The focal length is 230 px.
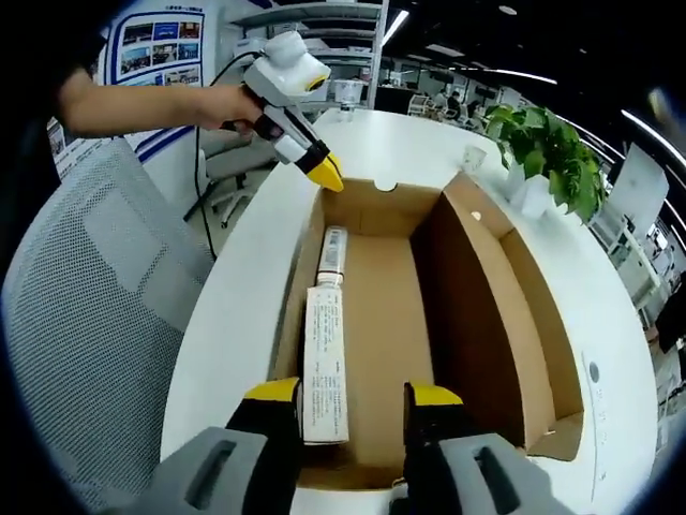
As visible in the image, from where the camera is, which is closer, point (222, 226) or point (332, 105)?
point (222, 226)

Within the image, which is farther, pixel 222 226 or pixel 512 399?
pixel 222 226

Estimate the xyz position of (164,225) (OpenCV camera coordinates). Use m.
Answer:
(-0.235, -0.063, 0.206)

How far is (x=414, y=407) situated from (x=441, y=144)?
0.96 metres

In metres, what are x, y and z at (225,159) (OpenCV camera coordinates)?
(-0.902, -0.830, 1.272)

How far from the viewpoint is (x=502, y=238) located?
12.34 inches

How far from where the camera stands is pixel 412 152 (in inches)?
24.16

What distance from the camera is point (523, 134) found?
0.33 meters

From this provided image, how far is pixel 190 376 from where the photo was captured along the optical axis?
17.2 cm

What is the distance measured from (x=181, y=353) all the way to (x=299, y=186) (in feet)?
1.16

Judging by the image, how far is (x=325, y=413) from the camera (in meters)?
0.12

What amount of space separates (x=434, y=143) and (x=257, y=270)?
2.769ft

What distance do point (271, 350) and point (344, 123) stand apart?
95.2cm

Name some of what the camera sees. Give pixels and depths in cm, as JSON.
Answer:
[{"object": "shoe box", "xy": [488, 279], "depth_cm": 16.7}]

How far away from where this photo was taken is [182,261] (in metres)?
0.24

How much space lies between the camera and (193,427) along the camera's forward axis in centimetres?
13.9

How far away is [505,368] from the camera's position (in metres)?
0.13

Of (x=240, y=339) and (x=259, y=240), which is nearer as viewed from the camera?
(x=240, y=339)
